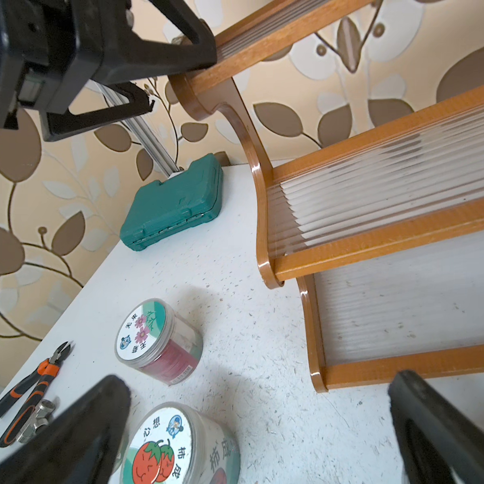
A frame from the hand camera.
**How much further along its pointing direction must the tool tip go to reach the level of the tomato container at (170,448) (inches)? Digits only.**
3.0

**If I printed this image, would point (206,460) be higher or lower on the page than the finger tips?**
lower

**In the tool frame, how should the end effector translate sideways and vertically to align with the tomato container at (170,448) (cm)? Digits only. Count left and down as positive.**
[7.6, 18.2]

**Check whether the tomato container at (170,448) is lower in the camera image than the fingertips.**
yes

